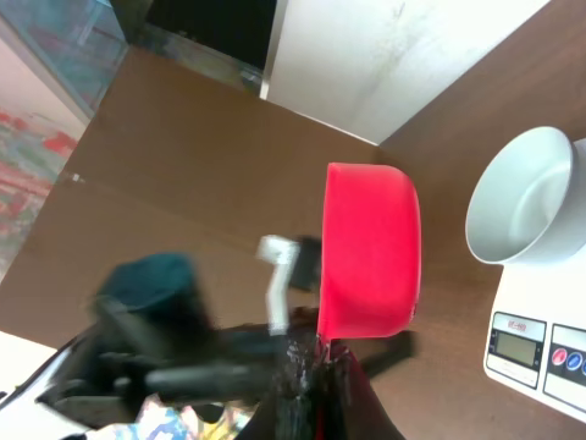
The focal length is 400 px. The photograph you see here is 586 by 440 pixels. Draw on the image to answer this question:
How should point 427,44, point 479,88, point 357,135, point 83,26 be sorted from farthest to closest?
point 83,26 → point 357,135 → point 427,44 → point 479,88

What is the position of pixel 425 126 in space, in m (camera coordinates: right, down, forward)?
(0.286, -0.201, 0.831)

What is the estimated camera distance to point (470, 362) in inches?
16.33

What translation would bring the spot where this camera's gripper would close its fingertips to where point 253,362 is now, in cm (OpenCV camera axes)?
(-3.7, 7.1, 20.2)

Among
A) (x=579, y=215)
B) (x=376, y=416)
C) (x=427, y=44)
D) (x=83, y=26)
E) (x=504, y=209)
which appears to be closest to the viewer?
(x=376, y=416)

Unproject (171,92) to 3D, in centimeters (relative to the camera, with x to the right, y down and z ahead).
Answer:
(-33.9, -35.9, 114.4)

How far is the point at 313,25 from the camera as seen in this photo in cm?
79.2

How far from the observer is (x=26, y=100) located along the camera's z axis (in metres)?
2.216

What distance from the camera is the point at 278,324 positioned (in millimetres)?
299

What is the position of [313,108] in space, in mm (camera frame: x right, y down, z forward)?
(59, -314, 1115)

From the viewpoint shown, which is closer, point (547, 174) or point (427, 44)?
point (547, 174)

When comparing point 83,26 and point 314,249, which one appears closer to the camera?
point 314,249

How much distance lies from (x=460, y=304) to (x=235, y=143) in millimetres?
825

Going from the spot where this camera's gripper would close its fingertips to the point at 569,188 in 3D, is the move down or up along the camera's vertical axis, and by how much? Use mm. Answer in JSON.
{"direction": "up", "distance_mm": 56}

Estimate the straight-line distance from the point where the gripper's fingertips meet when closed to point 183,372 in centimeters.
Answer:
23.6

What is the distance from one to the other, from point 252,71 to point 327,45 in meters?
0.458

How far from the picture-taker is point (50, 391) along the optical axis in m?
0.312

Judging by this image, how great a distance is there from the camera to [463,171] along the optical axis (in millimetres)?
593

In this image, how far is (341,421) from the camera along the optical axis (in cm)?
6.0

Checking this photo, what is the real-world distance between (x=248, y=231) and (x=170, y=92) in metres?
0.451

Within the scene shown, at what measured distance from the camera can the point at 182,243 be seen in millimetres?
1076

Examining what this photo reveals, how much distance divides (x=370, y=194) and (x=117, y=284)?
9.31 inches

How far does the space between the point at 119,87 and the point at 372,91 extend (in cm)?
69.9

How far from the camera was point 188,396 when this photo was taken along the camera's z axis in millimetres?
301

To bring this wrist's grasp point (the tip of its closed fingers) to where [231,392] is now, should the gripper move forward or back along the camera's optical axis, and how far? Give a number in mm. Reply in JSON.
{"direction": "forward", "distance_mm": 203}

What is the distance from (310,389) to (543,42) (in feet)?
2.011

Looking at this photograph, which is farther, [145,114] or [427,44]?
[145,114]
